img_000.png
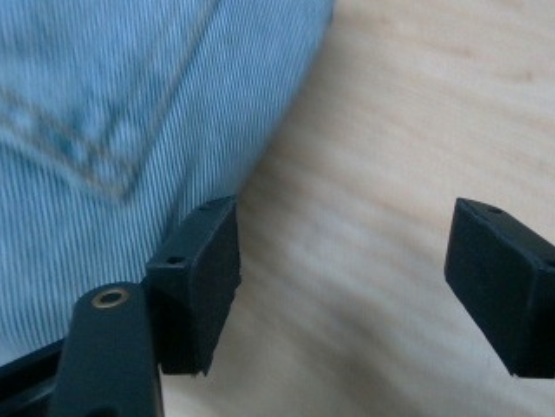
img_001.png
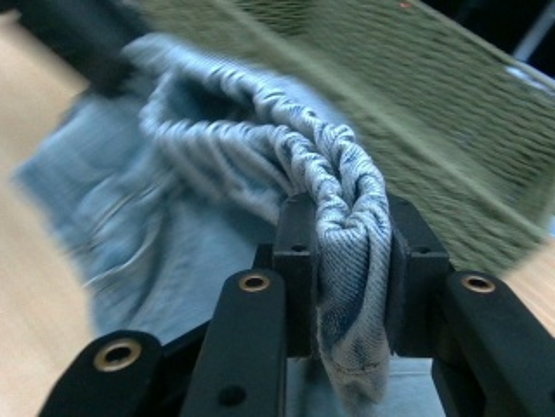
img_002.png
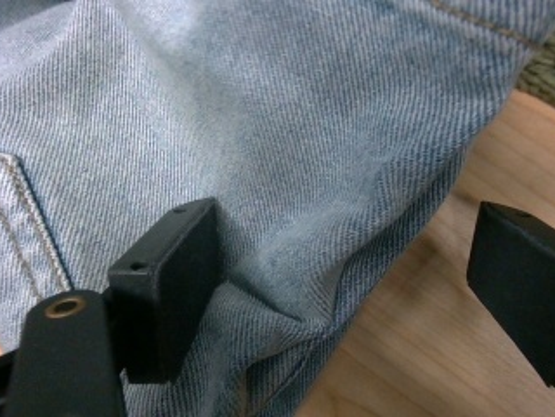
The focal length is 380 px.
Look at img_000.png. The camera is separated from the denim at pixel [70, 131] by 5 inches.
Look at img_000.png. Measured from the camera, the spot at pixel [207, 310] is 3 inches away.
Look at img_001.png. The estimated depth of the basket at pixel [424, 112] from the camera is 18 inches.
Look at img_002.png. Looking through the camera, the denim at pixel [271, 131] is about 3 inches away.
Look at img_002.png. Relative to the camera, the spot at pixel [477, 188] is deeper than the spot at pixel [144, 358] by 2 inches.
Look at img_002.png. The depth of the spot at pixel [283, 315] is 3 inches.
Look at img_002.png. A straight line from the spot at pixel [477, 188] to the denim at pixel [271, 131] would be 3 inches long.
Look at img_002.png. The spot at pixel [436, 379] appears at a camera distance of 4 inches.
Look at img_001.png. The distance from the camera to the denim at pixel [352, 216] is 3 inches.
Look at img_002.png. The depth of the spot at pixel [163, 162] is 4 inches.
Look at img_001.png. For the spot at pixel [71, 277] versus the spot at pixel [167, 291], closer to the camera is the spot at pixel [167, 291].
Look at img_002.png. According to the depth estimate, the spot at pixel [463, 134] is 3 inches from the camera.
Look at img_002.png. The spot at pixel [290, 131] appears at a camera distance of 3 inches.
